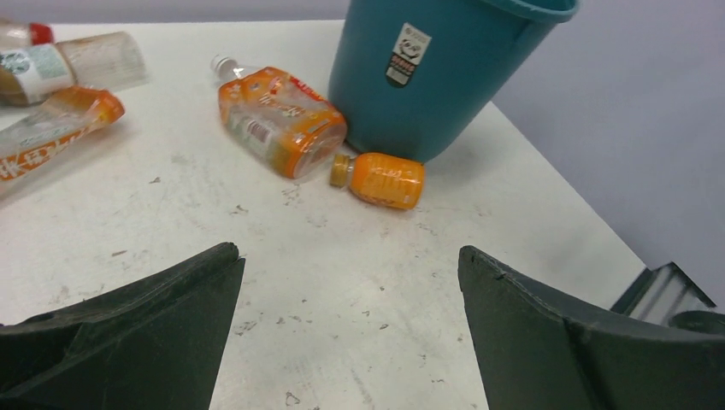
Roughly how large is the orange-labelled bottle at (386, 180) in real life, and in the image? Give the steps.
Physical span ≈ 11.5 cm
Endpoints: (333, 168), (422, 189)
Span in the image = √((422 - 333)² + (189 - 168)²) = 91 px
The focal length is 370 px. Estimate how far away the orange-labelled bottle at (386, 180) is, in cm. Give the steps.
Depth = focal length · physical span / span in the image = 370 · 11.5 / 91 = 46.8 cm
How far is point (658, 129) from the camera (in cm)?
61.1
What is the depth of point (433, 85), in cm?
40.4
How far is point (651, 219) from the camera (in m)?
0.658
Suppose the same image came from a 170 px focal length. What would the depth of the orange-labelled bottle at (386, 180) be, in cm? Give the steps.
Depth = focal length · physical span / span in the image = 170 · 11.5 / 91 = 21.5 cm
